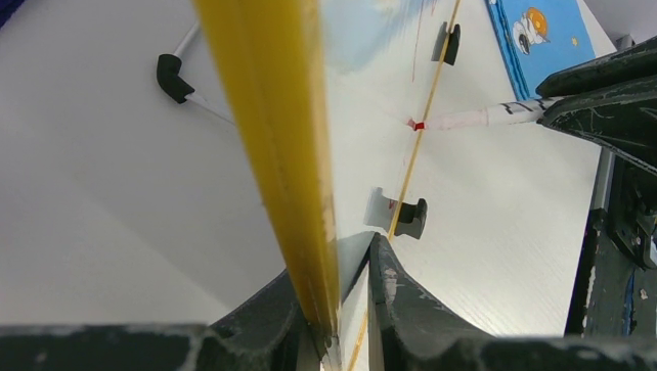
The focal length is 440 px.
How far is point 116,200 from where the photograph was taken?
0.669 ft

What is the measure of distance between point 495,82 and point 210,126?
0.282m

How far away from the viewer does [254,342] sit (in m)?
0.066

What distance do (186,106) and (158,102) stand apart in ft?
0.047

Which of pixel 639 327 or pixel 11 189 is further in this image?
pixel 639 327

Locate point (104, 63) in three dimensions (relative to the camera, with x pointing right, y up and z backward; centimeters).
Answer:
(-10.9, 5.9, -21.9)

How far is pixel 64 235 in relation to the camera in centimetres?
18.9

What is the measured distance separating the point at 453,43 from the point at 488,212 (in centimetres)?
14.8

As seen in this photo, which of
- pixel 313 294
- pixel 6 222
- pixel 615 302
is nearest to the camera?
pixel 313 294

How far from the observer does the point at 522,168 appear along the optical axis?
38.9 centimetres

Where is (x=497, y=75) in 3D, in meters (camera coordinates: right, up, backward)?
(0.160, 0.104, -0.409)

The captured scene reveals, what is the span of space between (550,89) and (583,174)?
1.005ft

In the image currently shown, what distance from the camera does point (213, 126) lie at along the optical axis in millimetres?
240

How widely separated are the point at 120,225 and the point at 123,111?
0.183 feet

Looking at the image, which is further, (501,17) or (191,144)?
(501,17)

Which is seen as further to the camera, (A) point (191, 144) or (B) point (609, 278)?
(B) point (609, 278)

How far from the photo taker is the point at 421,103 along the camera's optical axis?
31.2 centimetres

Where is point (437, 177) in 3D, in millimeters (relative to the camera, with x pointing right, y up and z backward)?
(81, 6, -323)

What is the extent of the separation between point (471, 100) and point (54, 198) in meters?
0.311

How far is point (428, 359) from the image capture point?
0.040 m

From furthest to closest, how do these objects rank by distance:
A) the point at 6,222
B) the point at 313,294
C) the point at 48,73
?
the point at 48,73 > the point at 6,222 > the point at 313,294

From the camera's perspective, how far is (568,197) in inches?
16.54

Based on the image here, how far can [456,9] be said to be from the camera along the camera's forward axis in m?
0.398
